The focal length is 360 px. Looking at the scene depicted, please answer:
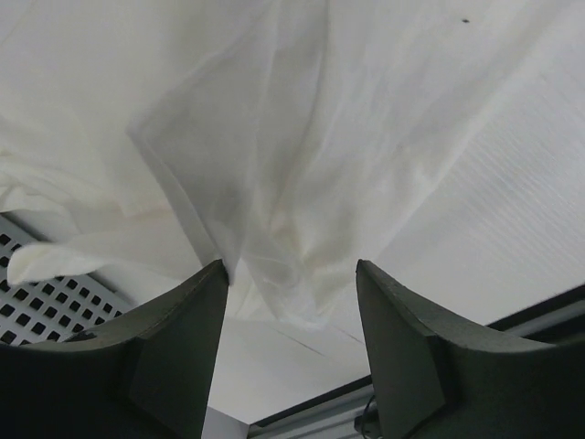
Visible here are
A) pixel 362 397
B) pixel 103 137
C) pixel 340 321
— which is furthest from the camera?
pixel 362 397

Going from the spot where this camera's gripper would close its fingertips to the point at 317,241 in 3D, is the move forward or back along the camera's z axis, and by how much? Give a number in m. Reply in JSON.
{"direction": "forward", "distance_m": 0.051}

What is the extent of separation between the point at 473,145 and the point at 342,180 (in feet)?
0.195

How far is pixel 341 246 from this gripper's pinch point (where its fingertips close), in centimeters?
5.8

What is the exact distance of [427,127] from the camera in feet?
0.497

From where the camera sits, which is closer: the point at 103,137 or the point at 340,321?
the point at 103,137

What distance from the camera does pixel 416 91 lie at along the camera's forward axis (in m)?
0.143

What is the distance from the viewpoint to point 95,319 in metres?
0.264

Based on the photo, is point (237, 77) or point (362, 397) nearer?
point (237, 77)

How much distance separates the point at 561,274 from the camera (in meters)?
0.194

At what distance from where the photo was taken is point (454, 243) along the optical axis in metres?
0.193

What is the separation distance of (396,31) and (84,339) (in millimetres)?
136

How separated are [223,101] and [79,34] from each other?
71 millimetres

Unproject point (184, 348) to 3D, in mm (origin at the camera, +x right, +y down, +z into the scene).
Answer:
(-28, 32, 92)

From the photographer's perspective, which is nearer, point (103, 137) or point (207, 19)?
point (207, 19)

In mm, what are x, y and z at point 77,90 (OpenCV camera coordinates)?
(-108, -67, 176)

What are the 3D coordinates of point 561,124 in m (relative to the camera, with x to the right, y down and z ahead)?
(0.108, -0.040, 0.143)

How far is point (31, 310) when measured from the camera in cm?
23.2

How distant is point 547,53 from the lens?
5.01 inches

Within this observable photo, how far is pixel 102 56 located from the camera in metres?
0.161

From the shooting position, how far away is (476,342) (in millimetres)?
65

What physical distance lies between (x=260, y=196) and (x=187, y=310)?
9.4cm

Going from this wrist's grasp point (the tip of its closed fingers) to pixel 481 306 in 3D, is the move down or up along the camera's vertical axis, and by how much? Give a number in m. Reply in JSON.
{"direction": "down", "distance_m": 0.034}

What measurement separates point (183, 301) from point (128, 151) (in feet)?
0.408

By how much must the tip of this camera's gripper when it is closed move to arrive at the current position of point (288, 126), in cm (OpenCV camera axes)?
(-0.1, -6.1, 1.0)

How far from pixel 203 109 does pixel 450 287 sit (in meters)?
0.171

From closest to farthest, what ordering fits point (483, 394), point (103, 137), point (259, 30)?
1. point (483, 394)
2. point (259, 30)
3. point (103, 137)
